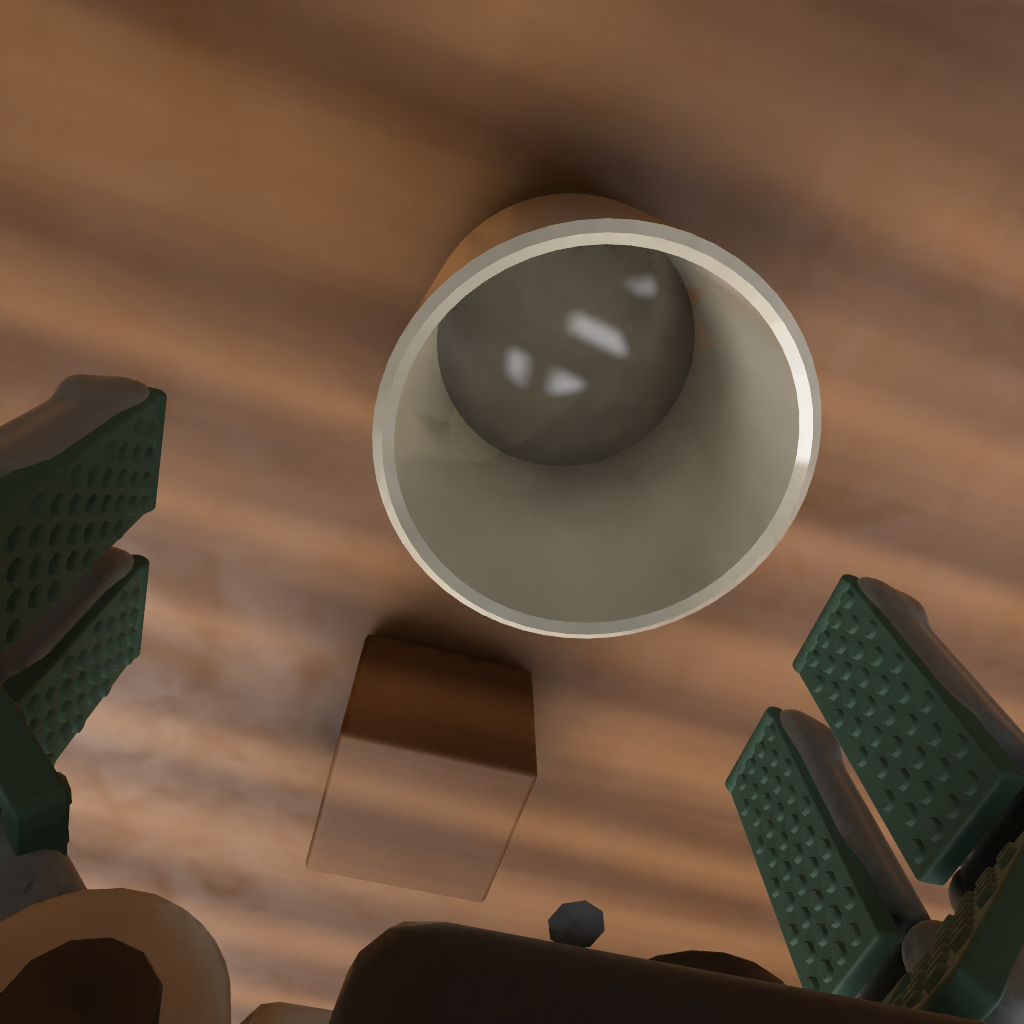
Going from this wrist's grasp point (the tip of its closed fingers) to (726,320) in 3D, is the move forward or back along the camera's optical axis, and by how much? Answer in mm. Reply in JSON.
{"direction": "forward", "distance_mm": 41}

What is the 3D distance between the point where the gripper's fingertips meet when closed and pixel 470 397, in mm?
101

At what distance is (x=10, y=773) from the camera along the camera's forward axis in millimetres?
54

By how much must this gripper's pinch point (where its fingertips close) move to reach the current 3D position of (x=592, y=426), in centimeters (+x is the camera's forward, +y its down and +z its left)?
(9.2, -4.3, -2.9)

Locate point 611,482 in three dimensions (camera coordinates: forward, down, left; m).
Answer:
(0.217, -0.008, -0.028)

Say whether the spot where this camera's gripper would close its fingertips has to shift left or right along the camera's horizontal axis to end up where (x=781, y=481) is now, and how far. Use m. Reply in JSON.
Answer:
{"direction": "right", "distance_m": 0.058}

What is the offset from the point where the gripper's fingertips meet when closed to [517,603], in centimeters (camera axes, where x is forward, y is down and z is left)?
(2.9, 0.2, -0.6)

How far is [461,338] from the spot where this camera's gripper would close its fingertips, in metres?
0.104

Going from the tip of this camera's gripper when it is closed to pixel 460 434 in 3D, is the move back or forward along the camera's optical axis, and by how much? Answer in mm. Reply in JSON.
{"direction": "forward", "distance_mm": 80}

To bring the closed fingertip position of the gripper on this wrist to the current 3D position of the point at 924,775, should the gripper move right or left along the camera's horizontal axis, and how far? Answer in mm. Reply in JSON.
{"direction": "right", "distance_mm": 60}

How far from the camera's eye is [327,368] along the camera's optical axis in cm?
22.5

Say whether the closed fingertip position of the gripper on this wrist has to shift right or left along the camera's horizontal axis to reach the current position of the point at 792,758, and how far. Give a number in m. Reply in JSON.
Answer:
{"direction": "right", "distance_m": 0.053}

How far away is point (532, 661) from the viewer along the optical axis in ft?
0.893

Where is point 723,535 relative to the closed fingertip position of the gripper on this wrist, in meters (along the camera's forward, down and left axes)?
(0.031, -0.012, -0.050)

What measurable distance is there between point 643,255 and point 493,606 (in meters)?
0.106

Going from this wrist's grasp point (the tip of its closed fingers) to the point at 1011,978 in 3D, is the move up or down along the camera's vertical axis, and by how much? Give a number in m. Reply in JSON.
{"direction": "down", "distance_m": 0.021}

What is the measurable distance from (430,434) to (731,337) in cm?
7.4

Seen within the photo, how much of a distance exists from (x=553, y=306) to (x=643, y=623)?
0.095 meters

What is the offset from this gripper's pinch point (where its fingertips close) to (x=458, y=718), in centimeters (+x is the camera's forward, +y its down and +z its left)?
(10.6, 4.7, 1.2)

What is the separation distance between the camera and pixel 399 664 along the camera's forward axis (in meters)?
0.255
